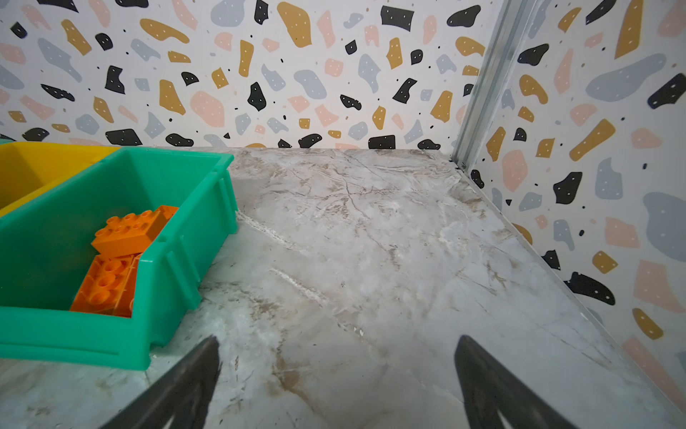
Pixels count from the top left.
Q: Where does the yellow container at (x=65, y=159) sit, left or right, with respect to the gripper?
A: left
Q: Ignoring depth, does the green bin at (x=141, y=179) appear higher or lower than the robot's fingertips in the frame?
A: Higher.
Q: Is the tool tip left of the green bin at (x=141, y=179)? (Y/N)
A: N.
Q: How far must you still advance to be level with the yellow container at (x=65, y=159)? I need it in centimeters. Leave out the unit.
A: 18.9
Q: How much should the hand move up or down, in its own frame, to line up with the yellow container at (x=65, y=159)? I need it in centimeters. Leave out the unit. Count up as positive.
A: 2.1
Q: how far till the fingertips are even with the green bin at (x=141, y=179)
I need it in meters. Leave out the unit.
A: 0.189
